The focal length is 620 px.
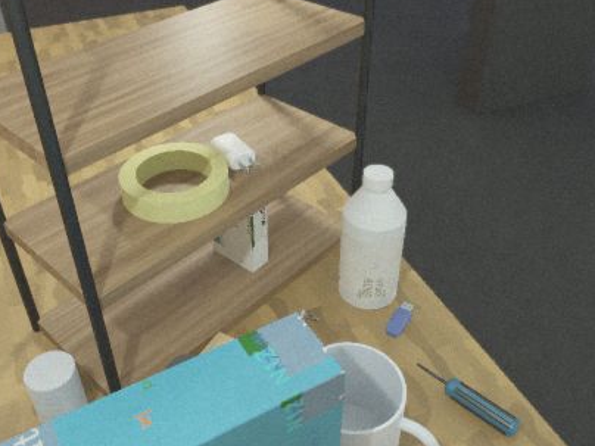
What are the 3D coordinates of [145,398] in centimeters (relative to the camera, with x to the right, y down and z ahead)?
(-9.1, 10.5, 37.4)

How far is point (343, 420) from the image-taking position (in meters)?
0.594

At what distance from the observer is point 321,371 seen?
1.284 ft

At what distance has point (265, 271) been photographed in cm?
73.4

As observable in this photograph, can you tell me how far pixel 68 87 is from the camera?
0.507 meters

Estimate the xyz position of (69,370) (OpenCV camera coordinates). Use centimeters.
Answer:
(-19.6, 12.7, 53.5)

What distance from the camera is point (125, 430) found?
35.7 cm

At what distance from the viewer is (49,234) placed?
571 mm

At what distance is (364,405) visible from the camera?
0.601 metres

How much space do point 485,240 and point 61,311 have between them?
1458 mm

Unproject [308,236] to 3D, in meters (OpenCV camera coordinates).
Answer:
(0.014, 0.016, 0.785)

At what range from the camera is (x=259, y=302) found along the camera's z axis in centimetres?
70.4

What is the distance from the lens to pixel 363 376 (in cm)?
57.7
